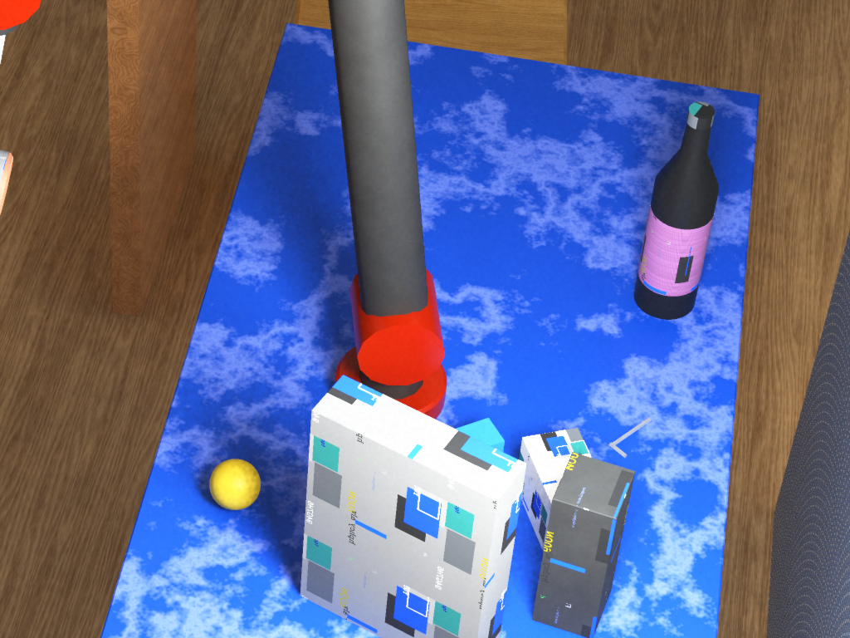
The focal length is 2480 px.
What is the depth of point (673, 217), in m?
2.905
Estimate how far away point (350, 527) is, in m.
2.552
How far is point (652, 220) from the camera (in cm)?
293.5
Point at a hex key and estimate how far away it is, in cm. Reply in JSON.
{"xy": [625, 436], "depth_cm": 287.2}
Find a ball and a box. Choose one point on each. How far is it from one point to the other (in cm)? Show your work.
Ball: at (235, 484), depth ≈ 271.6 cm
Box: at (406, 519), depth ≈ 249.5 cm
Gap in the image plane ≈ 19.0 cm
Depth gap = 271.6 - 249.5 = 22.1 cm
Total distance = sqrt(gap in the image plane^2 + depth gap^2) = sqrt(19.0^2 + 22.1^2) = 29.1 cm
